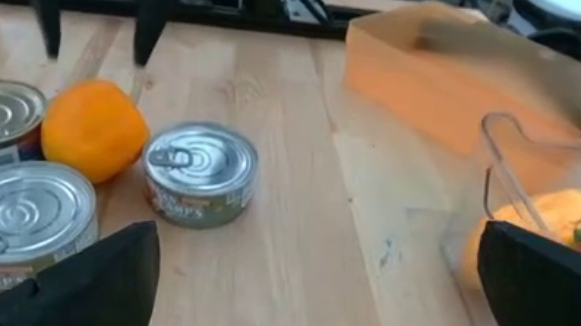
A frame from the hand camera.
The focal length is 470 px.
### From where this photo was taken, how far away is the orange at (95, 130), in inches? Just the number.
12.8

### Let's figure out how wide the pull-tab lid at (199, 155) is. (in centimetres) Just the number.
8.1

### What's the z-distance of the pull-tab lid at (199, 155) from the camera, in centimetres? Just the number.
34.9

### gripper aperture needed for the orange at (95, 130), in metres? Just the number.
0.069

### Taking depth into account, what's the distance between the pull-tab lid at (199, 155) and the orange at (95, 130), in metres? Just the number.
0.074

